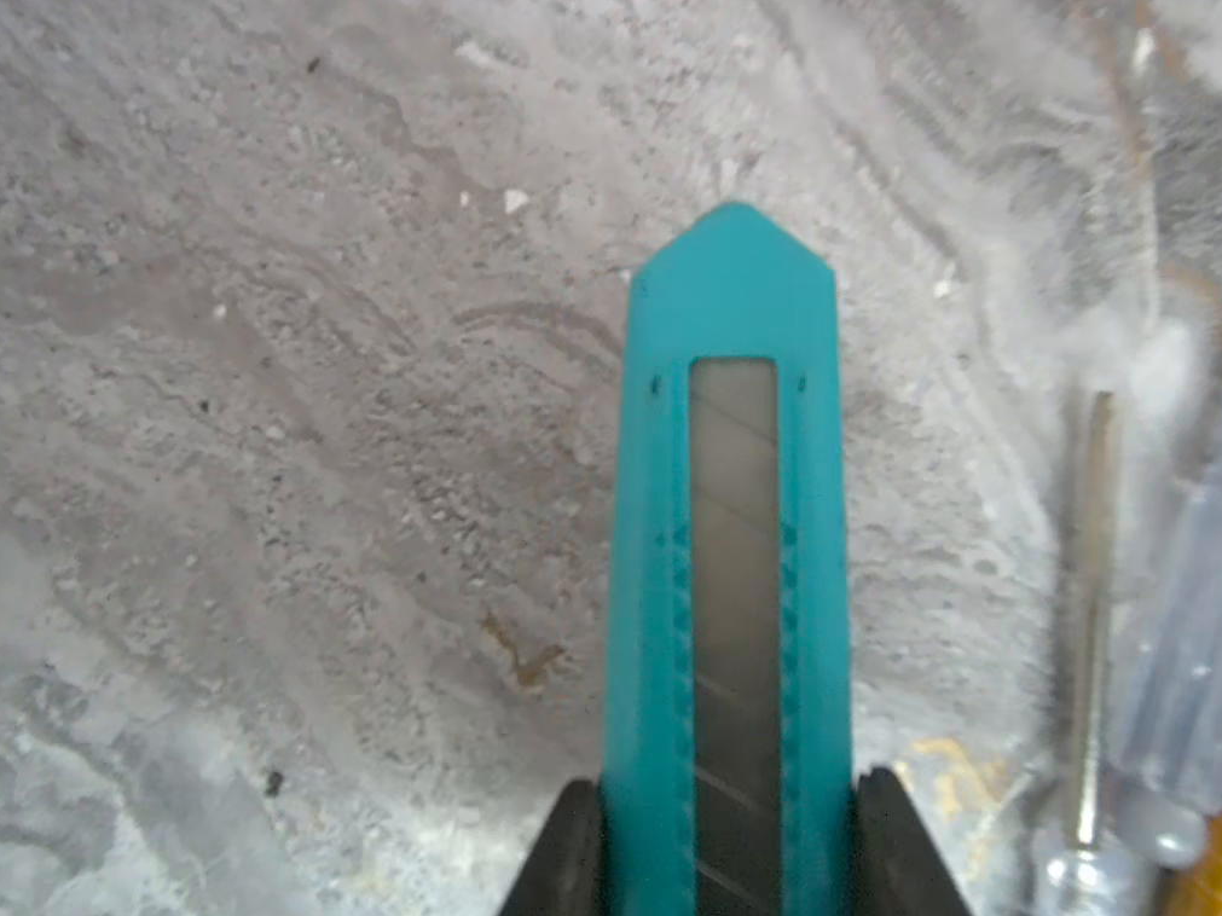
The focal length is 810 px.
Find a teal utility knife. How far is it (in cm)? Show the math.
Pixel: (729, 726)
Opposite edges: (609, 633), (847, 633)
Span in the image = 847 − 609 = 238 px
Physical span ≈ 2.6 cm
Depth = focal length × physical span / span in the image = 810 × 2.6 / 238 = 8.8 cm
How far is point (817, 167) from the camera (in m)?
0.135
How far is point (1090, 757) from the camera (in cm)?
13.6
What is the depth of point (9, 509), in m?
0.118
